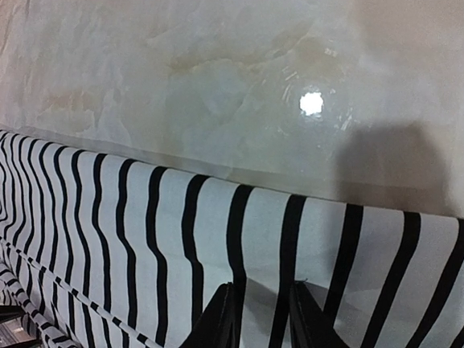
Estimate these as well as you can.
- How far do the arm's fingertips sit from the striped cloth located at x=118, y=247?
1) 8 centimeters
2) 5 centimeters
- 1)
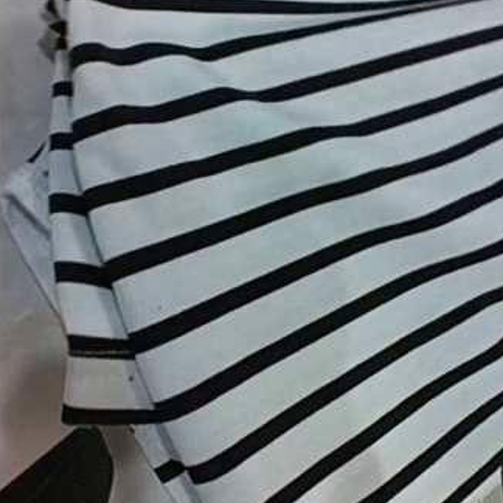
- How far do the arm's fingertips sit from the striped cloth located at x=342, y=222?
1) 4 centimeters
2) 17 centimeters
3) 35 centimeters
4) 8 centimeters
- 4)
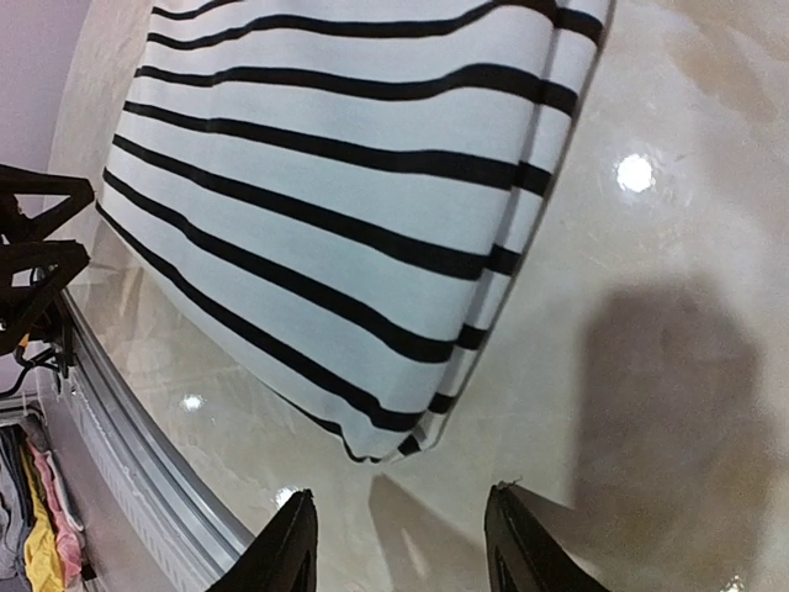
- How far do the arm's fingertips sit from the striped cloth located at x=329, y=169?
1) 9 centimeters
2) 17 centimeters
- 1)
